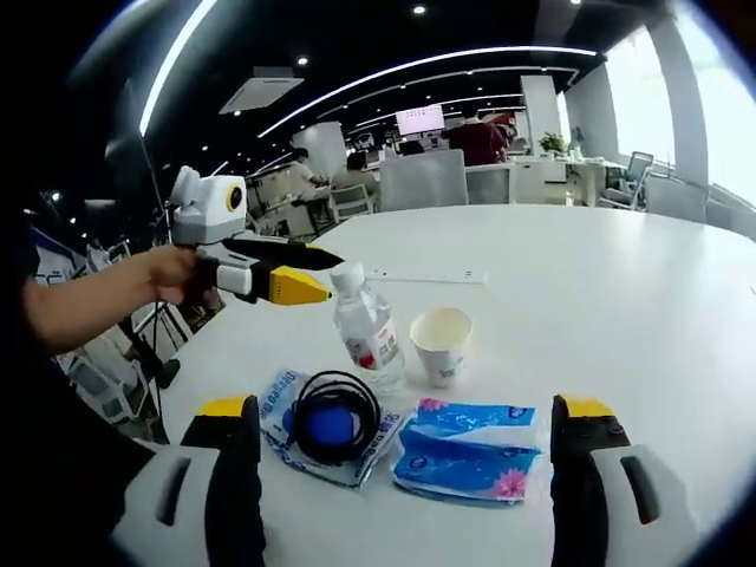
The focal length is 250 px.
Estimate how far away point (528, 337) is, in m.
0.338
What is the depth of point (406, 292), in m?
0.522
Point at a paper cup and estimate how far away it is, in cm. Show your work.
Position in the image: (440, 333)
Endpoints: (432, 311), (462, 374)
Size in the image = √((462 − 432)² + (374 − 311)²) = 70 px
Physical size ≈ 8.6 cm
Distance = focal length × physical size ÷ size in the image = 250 × 8.6 ÷ 70 = 30.7 cm
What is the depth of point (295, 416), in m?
0.287
